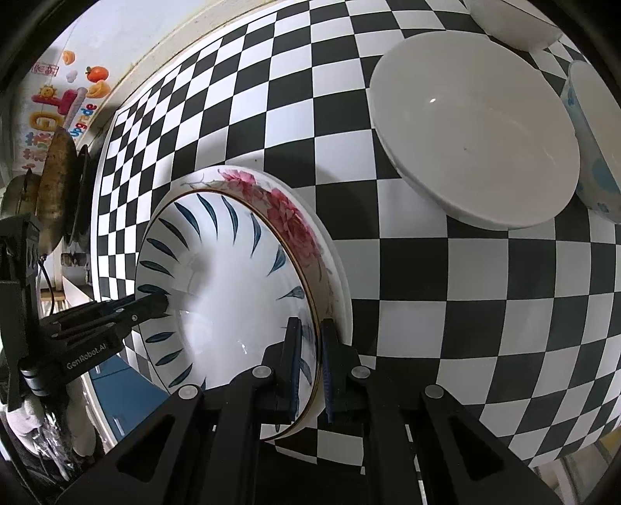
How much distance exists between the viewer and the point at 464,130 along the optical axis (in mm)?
116

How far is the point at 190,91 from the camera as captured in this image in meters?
0.218

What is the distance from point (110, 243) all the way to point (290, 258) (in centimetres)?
38.3

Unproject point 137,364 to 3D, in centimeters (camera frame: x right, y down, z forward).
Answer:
(-27.4, 16.0, 28.8)

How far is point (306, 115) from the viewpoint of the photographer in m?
0.159

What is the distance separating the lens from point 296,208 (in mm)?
120

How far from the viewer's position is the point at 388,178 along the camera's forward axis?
14.0cm

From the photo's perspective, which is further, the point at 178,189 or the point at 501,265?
the point at 178,189

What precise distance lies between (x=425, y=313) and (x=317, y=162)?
4.89 inches

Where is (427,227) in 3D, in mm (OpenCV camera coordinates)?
(73, -23, 132)

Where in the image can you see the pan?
(54,187)

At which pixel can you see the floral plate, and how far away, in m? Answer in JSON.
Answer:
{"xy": [295, 222], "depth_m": 0.122}

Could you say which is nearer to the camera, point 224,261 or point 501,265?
point 501,265

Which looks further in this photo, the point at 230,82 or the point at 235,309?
the point at 230,82

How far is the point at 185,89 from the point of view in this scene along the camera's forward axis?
224 mm

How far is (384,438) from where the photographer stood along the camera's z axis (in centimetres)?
4.7

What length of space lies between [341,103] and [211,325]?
20.0cm

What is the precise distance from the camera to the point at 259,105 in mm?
176

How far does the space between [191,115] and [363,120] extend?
200mm
